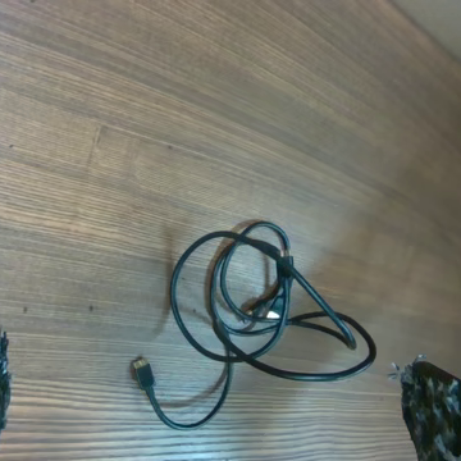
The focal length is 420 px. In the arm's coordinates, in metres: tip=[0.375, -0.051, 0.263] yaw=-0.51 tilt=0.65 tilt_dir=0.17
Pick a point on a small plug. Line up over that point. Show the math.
Small plug: pixel (144, 373)
Spot straight below the gripper: (36, 251)
Error right in the image ≈ 0.092 m
Error up in the image ≈ -0.121 m
Image right, in the arm's axes = (cos(yaw), sin(yaw)) = (cos(-0.51), sin(-0.51)) = (0.873, -0.488)
Image up, in the arm's axes = (-sin(yaw), cos(yaw)) = (0.488, 0.873)
Move = error right * image right + error up * image up = 0.092 * (0.873, -0.488) + (-0.121) * (0.488, 0.873) = (0.021, -0.151) m
Target = tip + move = (0.375, -0.051) + (0.021, -0.151) = (0.396, -0.202) m
Length of the move = sqrt(0.021^2 + (-0.151)^2) = 0.152 m
Lined up before moving (within 0.02 m)? 0.152 >= 0.02, so no
